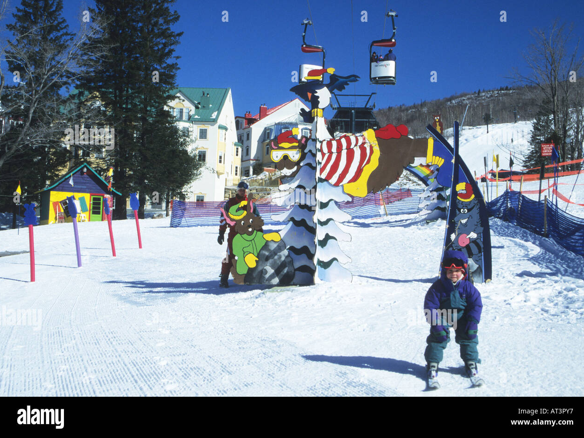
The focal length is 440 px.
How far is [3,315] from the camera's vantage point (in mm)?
6563

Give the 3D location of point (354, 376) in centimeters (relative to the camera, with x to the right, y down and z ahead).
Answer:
(57, 142, 399)

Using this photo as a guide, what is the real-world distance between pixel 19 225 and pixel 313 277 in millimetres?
29517

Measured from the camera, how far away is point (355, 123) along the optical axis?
4386cm

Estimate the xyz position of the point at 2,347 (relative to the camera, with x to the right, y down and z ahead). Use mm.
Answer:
(-3297, 1465, 5048)

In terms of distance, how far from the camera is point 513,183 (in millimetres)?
32194

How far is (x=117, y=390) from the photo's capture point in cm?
374

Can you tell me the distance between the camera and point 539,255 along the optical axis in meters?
10.5

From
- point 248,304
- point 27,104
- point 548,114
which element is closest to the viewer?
point 248,304

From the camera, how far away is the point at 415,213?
2167 cm

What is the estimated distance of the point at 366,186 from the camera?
781 centimetres

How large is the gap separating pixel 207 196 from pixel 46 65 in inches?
1077

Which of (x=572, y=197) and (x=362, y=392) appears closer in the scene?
(x=362, y=392)

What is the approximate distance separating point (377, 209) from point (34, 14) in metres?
29.3

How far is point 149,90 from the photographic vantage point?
100ft

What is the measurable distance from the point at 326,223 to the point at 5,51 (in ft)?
69.3

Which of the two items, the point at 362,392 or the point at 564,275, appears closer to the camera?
the point at 362,392

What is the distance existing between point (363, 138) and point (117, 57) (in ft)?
88.7

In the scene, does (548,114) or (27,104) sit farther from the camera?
(548,114)

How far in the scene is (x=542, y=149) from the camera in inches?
528

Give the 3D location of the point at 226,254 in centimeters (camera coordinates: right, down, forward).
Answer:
(-121, 65, 822)

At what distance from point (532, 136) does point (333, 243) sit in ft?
153
